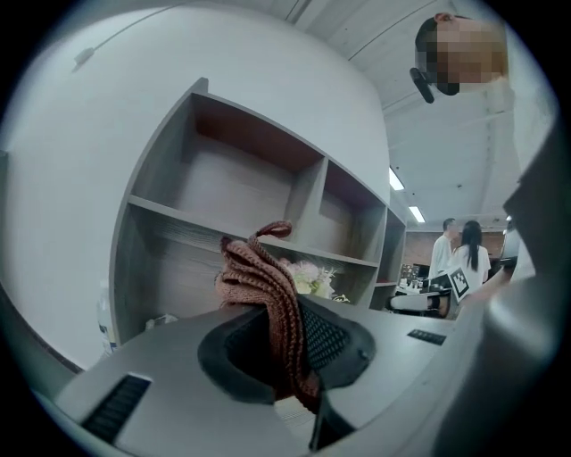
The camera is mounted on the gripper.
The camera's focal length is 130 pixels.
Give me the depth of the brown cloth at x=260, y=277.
The depth is 9.6 centimeters.

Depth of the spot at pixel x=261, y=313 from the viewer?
It's roughly 8.6 centimeters from the lens.

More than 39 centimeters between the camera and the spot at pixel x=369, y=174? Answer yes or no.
yes

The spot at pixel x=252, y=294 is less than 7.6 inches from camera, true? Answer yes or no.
yes

